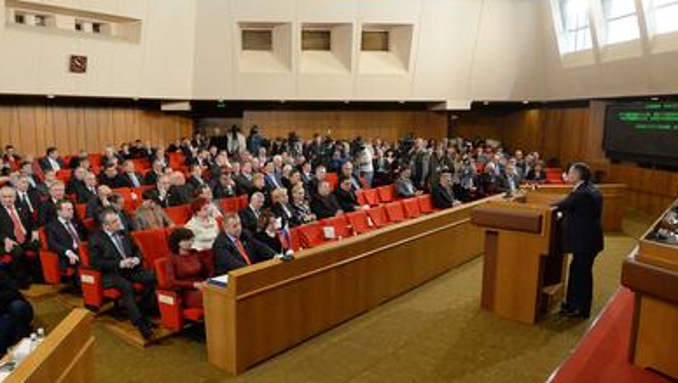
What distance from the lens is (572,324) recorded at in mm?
5003

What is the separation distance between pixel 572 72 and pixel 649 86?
2.66 meters

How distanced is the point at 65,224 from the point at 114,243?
0.97m

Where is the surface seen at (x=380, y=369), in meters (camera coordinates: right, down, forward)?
(0.30, 1.34, 4.00)

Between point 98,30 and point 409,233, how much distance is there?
9.92m

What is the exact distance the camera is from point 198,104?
15076 millimetres

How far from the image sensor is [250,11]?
1370 cm

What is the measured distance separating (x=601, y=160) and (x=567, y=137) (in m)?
1.47

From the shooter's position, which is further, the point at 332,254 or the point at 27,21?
the point at 27,21

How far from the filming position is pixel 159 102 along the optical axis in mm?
14335

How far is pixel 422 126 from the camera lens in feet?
56.4

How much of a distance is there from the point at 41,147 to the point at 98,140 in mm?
1365

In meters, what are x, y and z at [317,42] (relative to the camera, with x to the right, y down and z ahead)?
(-0.65, -4.20, 15.40)

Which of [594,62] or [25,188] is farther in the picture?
[594,62]

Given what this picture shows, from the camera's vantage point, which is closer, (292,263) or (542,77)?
(292,263)

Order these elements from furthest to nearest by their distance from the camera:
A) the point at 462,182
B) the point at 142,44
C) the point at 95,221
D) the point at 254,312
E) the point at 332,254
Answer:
the point at 142,44 > the point at 462,182 > the point at 95,221 > the point at 332,254 > the point at 254,312

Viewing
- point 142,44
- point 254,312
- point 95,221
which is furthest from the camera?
point 142,44

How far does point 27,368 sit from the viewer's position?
2.38m

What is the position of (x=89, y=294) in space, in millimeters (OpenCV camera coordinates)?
(-2379, 982, 4942)

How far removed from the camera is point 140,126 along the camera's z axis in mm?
14137

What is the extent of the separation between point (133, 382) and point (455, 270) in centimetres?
432

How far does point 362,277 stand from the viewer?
5138 millimetres

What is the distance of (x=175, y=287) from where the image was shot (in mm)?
4649
